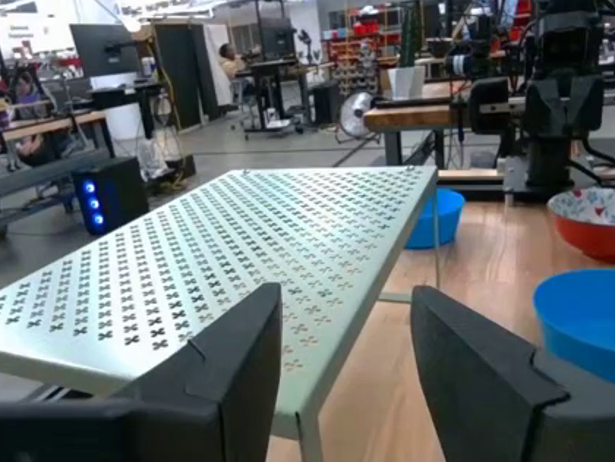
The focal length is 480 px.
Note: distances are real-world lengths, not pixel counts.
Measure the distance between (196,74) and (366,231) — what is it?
14.449 ft

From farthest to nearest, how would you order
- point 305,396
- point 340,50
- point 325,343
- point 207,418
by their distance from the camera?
point 340,50 → point 325,343 → point 305,396 → point 207,418

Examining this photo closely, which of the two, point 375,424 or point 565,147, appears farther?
point 565,147

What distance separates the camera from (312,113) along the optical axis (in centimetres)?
449.2

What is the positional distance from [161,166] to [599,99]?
11.397 ft

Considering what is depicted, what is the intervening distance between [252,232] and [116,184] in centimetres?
301.6

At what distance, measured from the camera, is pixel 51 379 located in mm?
207

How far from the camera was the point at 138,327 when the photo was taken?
22.3 centimetres

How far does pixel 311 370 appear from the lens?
0.181m

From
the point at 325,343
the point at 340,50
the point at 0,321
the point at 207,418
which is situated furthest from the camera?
the point at 340,50

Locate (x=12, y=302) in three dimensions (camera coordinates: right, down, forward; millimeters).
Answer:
(-163, 40, 262)

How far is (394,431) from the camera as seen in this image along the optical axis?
309 millimetres

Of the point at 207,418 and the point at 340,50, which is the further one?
the point at 340,50

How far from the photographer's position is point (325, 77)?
14.104 feet

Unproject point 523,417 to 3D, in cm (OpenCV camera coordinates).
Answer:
(2.9, 2.5, 6.2)

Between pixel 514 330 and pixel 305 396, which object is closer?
pixel 305 396

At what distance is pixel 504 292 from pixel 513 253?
95 mm

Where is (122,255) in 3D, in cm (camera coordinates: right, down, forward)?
(-12.3, 1.6, 31.5)

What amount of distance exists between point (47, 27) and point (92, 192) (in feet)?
6.075

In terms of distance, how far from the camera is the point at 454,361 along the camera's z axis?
8.2 cm

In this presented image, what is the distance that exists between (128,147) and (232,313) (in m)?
3.941

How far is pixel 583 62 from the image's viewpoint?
49.1 cm

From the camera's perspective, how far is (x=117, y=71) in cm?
346.6
